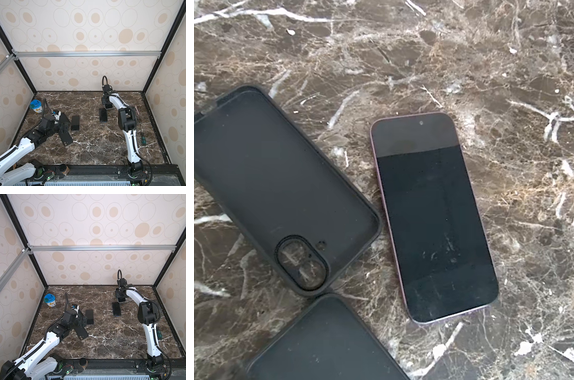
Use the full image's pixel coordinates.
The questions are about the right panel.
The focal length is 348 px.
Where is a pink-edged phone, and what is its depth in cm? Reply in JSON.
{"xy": [432, 220], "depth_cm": 25.8}
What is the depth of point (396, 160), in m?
0.27
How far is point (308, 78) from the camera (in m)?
0.28
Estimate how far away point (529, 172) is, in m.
0.30
